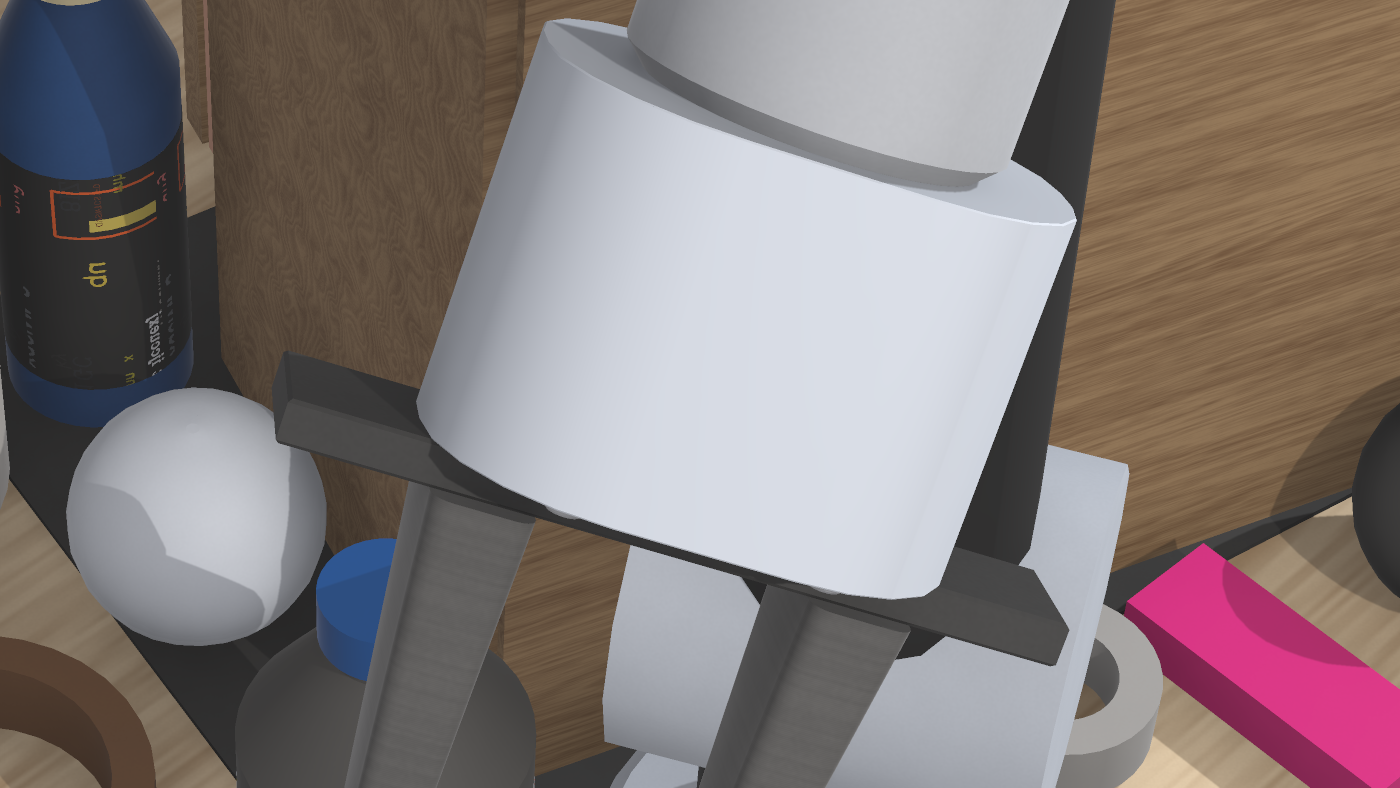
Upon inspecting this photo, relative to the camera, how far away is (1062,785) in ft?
3.398

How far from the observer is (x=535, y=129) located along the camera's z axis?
0.489m

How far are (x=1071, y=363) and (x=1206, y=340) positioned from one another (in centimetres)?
4.2

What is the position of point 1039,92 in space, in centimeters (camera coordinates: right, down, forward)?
(6.1, -5.4, 72.6)

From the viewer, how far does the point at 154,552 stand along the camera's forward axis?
1.015 metres

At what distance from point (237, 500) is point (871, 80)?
560 mm

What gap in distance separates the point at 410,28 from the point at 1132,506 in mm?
280

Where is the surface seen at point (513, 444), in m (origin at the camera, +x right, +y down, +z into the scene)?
(-0.023, 0.006, 0.489)

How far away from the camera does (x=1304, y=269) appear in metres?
1.040

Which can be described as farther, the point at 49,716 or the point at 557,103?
the point at 49,716

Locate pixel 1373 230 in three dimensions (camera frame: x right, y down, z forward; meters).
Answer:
(0.173, -0.042, 1.042)

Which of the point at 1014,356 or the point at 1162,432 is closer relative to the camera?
the point at 1014,356

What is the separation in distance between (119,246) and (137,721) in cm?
13.2

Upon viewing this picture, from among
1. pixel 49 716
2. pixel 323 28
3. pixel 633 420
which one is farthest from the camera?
pixel 49 716

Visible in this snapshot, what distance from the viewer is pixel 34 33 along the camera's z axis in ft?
3.360

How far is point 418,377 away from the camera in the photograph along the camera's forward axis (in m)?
0.966

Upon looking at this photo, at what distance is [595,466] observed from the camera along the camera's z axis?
0.487 m

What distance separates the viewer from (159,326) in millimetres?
1095

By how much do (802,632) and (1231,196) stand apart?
51.3cm

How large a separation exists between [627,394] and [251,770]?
1.394 feet

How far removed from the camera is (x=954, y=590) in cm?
51.4

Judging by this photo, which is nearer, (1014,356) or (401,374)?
(1014,356)

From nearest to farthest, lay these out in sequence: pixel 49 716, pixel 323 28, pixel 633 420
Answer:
pixel 633 420 → pixel 323 28 → pixel 49 716
